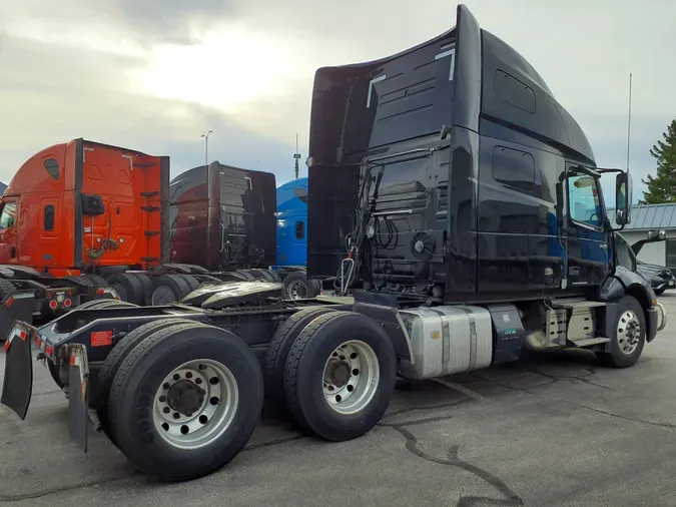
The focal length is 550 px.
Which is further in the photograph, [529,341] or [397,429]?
[529,341]

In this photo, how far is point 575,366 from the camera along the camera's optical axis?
7.55 metres

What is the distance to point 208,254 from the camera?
1401 cm

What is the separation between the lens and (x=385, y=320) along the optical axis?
5.50 m

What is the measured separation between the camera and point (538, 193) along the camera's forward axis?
6.38 meters

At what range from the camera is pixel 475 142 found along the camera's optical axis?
559 cm

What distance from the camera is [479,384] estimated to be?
643cm

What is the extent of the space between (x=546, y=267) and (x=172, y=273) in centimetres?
847

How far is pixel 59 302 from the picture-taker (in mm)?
9359

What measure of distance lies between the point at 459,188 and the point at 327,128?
228cm

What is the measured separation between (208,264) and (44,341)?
32.9 feet

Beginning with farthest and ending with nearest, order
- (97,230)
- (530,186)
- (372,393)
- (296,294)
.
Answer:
(296,294)
(97,230)
(530,186)
(372,393)

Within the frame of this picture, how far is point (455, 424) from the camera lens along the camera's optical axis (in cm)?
491

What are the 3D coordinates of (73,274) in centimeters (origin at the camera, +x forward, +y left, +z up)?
(1038, 500, -39)

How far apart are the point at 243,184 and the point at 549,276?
9747 millimetres

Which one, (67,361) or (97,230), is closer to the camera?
(67,361)

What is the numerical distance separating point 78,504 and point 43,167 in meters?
8.76

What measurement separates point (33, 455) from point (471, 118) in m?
4.82

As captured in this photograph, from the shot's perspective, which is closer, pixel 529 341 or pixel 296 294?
pixel 529 341

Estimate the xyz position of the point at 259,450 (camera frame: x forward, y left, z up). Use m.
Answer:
(4.19, 0.60, -1.50)

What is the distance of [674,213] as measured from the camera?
25.3 meters

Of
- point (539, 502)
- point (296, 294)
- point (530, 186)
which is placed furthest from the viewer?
point (296, 294)

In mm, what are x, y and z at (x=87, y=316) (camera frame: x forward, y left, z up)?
(4699, 2144, -536)
